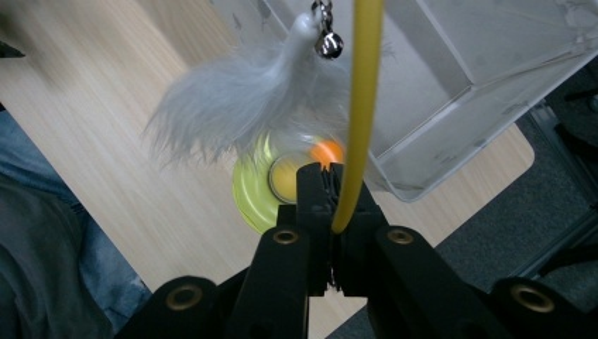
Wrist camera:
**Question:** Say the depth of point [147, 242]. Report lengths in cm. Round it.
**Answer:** 43 centimetres

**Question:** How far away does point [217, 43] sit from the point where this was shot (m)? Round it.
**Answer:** 0.44 metres

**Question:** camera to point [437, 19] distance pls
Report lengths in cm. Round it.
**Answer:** 47 centimetres

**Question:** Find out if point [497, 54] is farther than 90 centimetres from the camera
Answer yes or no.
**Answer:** no

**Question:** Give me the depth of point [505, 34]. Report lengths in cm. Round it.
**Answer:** 39 centimetres

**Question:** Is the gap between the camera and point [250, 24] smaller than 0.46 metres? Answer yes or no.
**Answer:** yes

